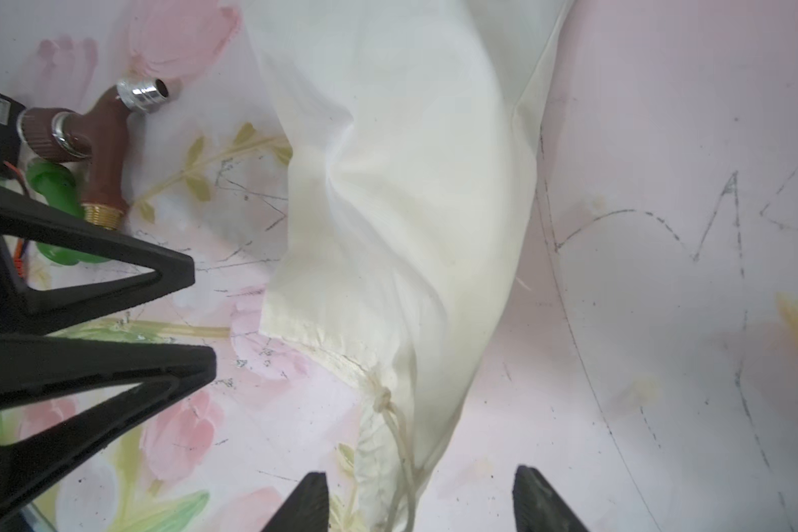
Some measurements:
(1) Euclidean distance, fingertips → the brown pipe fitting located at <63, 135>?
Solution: 358 millimeters.
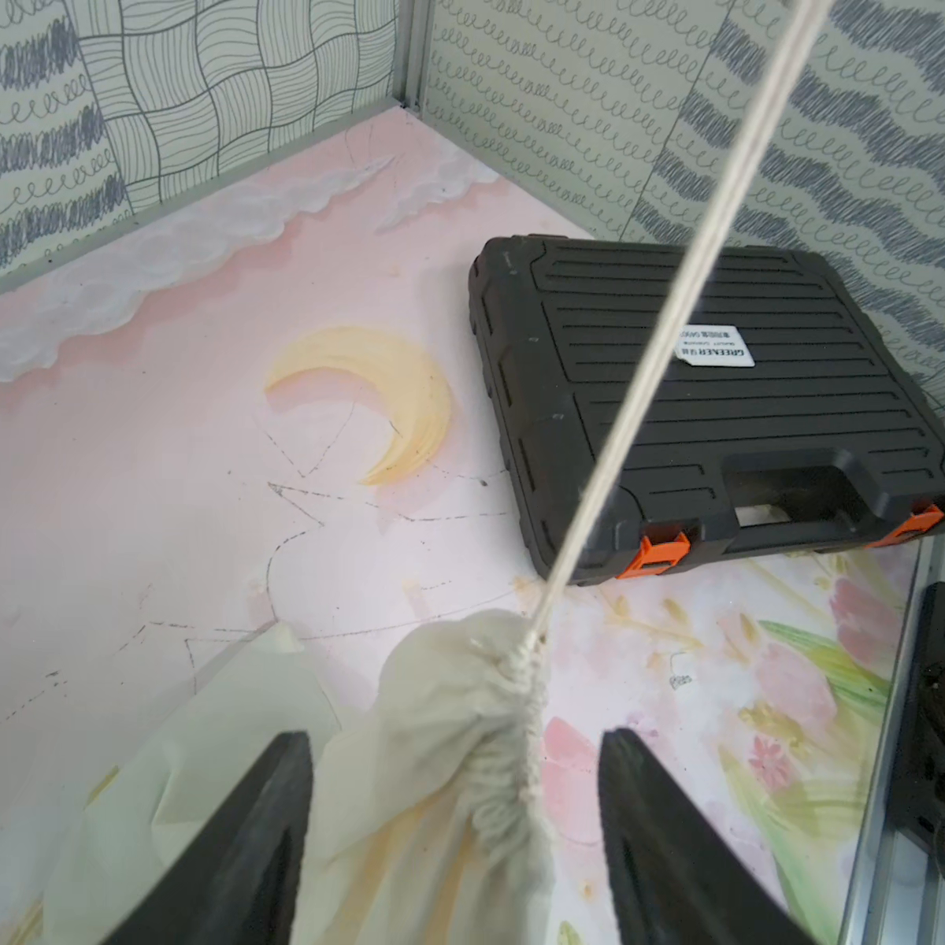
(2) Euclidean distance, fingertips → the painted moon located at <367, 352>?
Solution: 398 millimeters.
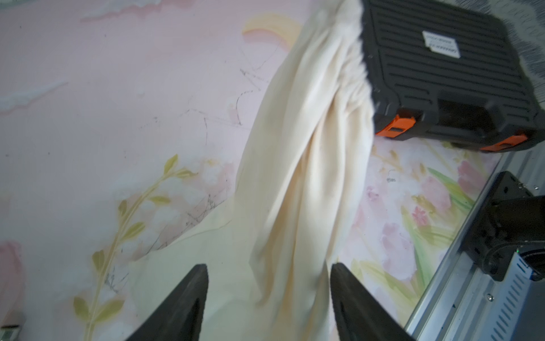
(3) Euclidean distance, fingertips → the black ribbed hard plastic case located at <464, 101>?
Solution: 421 millimeters.
